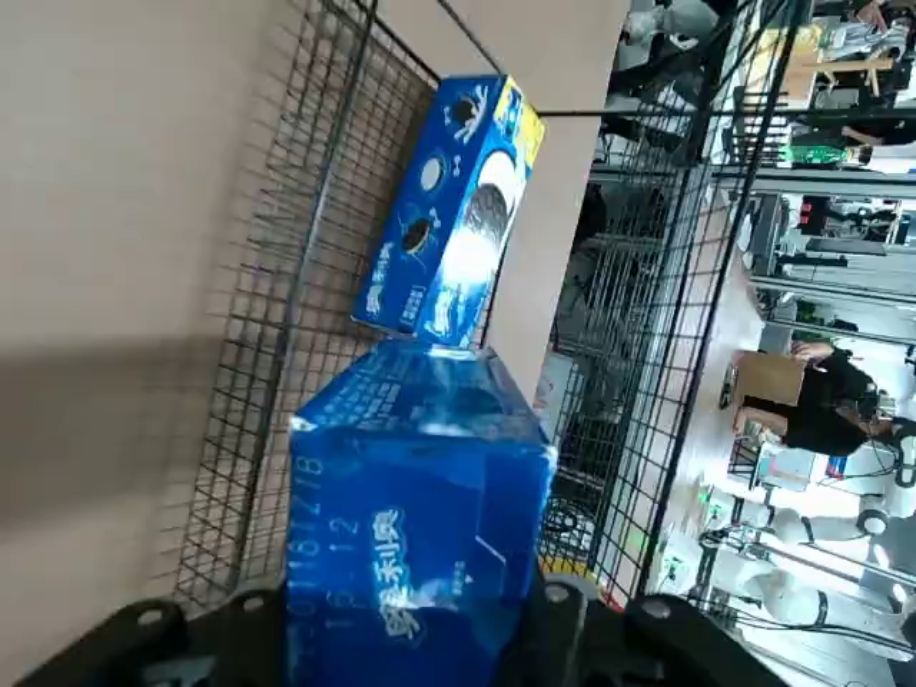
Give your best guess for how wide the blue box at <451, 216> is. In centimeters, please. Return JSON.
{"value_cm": 7.8}
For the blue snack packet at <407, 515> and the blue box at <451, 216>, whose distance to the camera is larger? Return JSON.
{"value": "blue box"}
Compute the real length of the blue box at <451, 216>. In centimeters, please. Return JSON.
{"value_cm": 16.8}
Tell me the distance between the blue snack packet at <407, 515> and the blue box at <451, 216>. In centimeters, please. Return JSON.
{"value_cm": 26.2}
